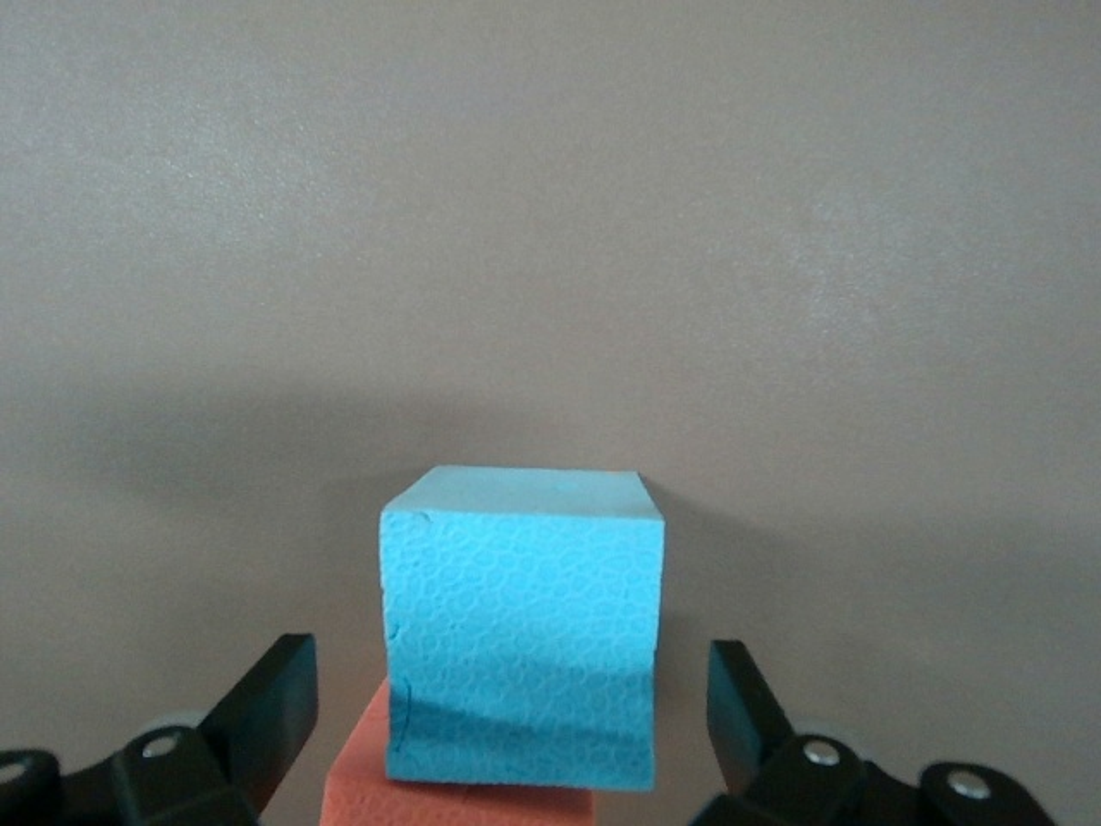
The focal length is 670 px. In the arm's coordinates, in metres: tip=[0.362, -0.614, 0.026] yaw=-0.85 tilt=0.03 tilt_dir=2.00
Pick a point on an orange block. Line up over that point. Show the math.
Orange block: pixel (451, 795)
Going straight down, the gripper lands at: (514, 672)
Error right in the picture ≈ -0.010 m
Error up in the picture ≈ -0.010 m
Picture right, in the arm's axes = (cos(yaw), sin(yaw)) = (cos(-0.85), sin(-0.85)) = (0.660, -0.751)
Picture up, in the arm's axes = (-sin(yaw), cos(yaw)) = (0.751, 0.660)
Move = error right × picture right + error up × picture up = -0.010 × (0.660, -0.751) + (-0.010) × (0.751, 0.660) = (-0.014, 0.001) m
Goal = tip + move = (0.362, -0.614) + (-0.014, 0.001) = (0.348, -0.613) m
Distance to move = √((-0.014)² + 0.001²) = 0.014 m
Lined up before the move (within 0.02 m)? 0.014 < 0.02, so yes
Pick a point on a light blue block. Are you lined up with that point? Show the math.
Light blue block: pixel (520, 625)
Going straight down, the gripper lands at: (514, 672)
Error right in the picture ≈ 0.005 m
Error up in the picture ≈ 0.026 m
Picture right, in the arm's axes = (cos(yaw), sin(yaw)) = (cos(-0.85), sin(-0.85)) = (0.660, -0.751)
Picture up, in the arm's axes = (-sin(yaw), cos(yaw)) = (0.751, 0.660)
Move = error right × picture right + error up × picture up = 0.005 × (0.660, -0.751) + 0.026 × (0.751, 0.660) = (0.023, 0.013) m
Goal = tip + move = (0.362, -0.614) + (0.023, 0.013) = (0.385, -0.601) m
Distance to move = √(0.023² + 0.013²) = 0.026 m
Lined up (within 0.02 m)? 0.026 ≥ 0.02, so no
